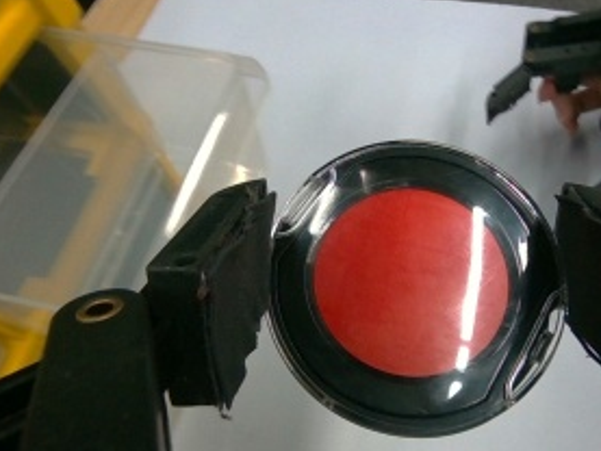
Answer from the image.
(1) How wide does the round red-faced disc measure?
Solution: 3.4 centimetres.
